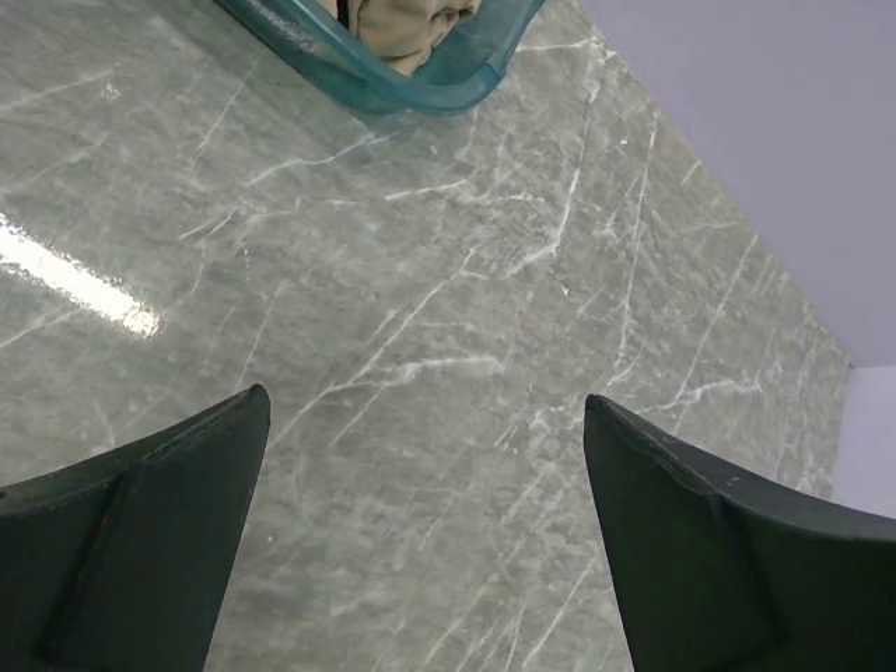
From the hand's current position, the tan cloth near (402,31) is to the left.
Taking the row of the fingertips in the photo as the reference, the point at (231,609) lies below it.
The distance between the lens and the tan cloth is 14.4 in.
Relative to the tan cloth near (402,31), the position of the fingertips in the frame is lower.
